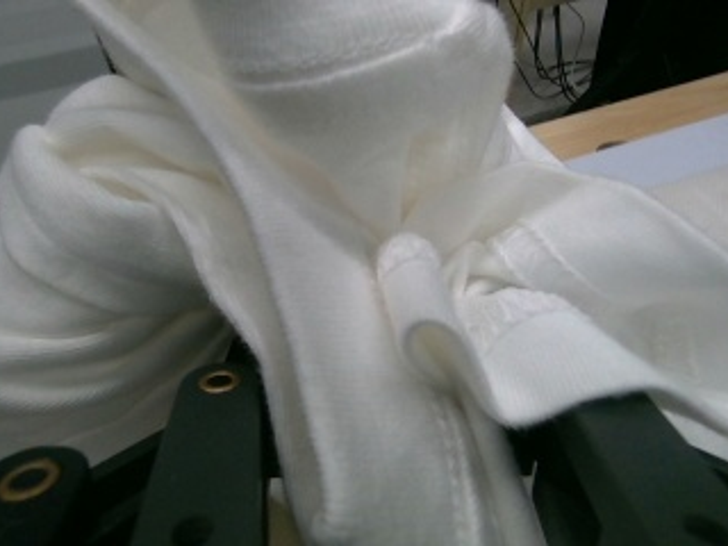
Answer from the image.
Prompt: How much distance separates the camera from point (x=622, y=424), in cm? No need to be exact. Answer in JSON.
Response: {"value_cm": 7}

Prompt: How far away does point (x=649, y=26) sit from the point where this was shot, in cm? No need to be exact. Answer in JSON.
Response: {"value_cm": 128}

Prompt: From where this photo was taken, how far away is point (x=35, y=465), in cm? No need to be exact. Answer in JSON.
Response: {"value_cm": 6}

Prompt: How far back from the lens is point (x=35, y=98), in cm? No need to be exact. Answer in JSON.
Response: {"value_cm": 102}

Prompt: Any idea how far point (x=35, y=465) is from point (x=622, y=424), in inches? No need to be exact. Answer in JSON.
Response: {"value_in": 3}

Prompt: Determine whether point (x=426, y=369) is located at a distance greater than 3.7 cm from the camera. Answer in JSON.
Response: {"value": true}

